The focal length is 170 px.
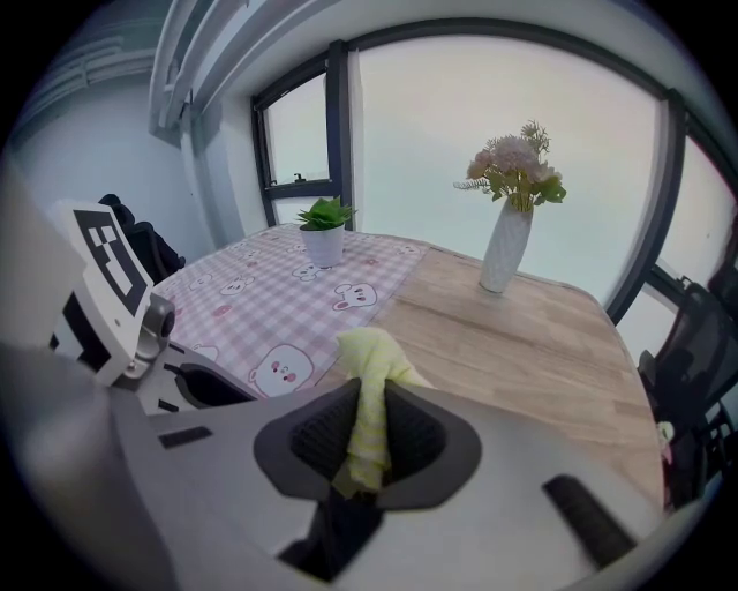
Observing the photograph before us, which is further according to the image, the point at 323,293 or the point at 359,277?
the point at 359,277

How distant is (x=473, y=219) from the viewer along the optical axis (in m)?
0.76

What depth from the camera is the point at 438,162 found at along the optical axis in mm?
695

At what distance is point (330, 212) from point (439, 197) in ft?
2.28

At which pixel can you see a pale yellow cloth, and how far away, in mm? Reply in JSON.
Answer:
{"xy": [369, 382], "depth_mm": 103}

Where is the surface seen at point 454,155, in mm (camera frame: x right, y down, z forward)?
(381, -657, 637)

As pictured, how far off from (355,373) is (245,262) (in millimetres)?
557

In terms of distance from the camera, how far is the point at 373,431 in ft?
0.31

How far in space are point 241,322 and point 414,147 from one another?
101.1cm

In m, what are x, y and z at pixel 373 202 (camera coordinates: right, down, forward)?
(0.000, -0.581, 1.006)

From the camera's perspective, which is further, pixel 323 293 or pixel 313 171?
pixel 313 171

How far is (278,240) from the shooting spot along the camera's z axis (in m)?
0.62

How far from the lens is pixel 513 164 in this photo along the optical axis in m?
0.18

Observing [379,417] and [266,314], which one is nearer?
[379,417]

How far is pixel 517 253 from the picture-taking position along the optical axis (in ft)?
0.90

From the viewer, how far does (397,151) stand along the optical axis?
759 mm

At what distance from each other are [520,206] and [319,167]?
1.22m

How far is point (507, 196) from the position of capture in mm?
252
